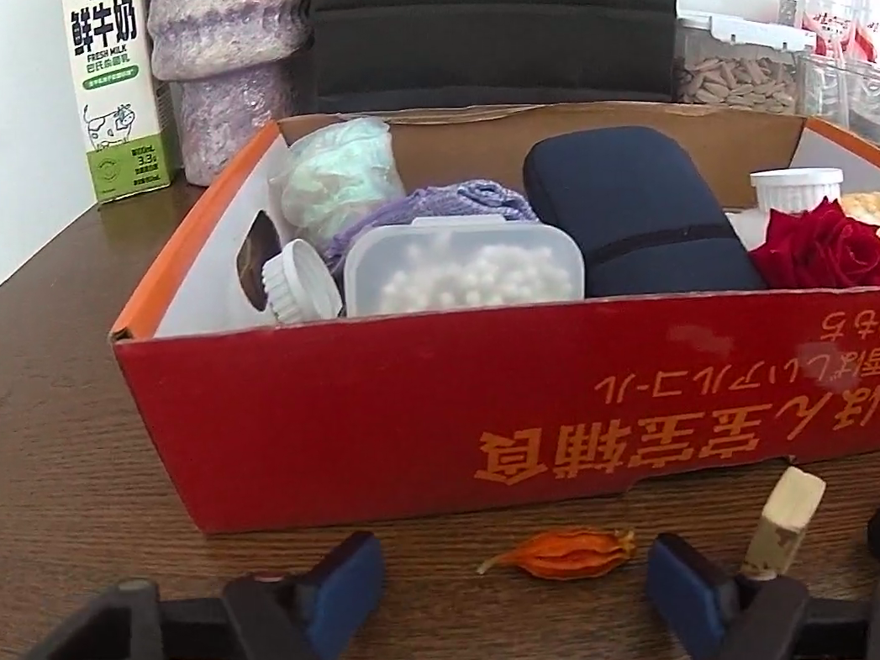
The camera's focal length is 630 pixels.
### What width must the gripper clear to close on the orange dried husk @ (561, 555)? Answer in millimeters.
14 millimeters wide.

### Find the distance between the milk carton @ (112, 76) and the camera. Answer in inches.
The camera is 15.2 inches from the milk carton @ (112, 76).

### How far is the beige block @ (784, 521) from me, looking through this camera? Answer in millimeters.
Roughly 141 millimeters from the viewpoint.

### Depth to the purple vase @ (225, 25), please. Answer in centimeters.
Around 35.8 centimeters.

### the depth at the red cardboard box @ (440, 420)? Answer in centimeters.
It's about 15.6 centimeters away.

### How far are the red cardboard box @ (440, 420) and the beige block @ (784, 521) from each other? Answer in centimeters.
Approximately 8.9 centimeters.

